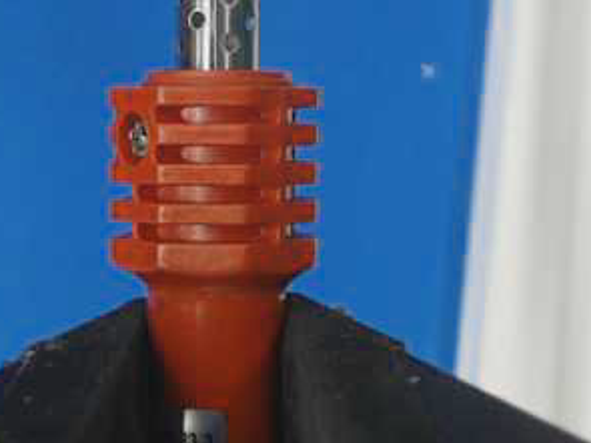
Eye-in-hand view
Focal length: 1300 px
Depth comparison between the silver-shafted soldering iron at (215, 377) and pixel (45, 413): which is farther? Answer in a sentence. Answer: As for the silver-shafted soldering iron at (215, 377) and pixel (45, 413), the farther away is the silver-shafted soldering iron at (215, 377).
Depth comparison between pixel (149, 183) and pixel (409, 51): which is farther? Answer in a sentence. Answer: As for pixel (149, 183) and pixel (409, 51), the farther away is pixel (409, 51).
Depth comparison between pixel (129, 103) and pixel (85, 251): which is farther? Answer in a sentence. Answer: As for pixel (129, 103) and pixel (85, 251), the farther away is pixel (85, 251).
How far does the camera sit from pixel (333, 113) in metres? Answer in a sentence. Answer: The depth at pixel (333, 113) is 0.306 m.
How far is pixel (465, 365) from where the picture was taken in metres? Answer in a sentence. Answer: The camera sees pixel (465, 365) at a depth of 0.316 m.
